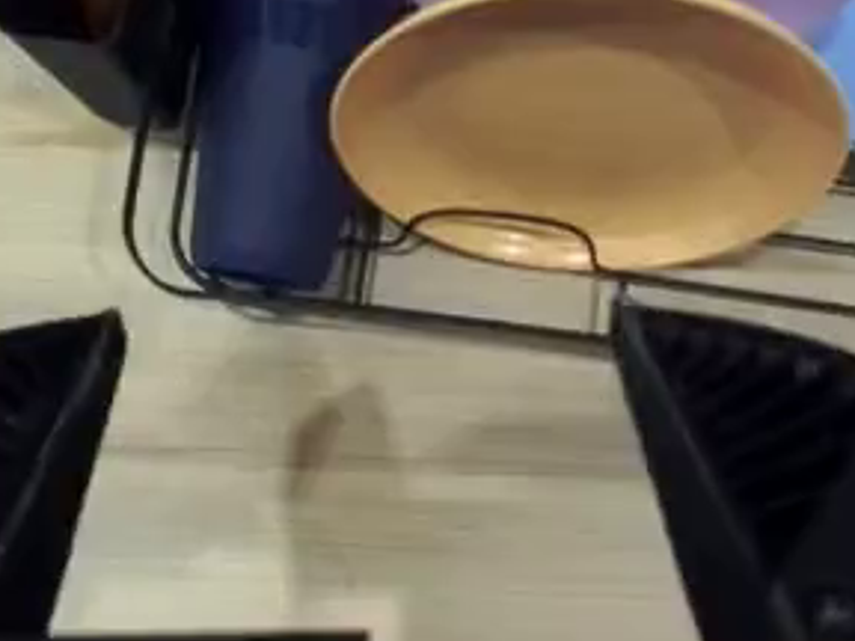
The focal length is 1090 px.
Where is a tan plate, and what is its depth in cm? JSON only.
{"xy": [592, 99], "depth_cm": 38.3}
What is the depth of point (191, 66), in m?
0.461
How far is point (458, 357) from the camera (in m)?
0.464
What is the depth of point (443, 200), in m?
0.434
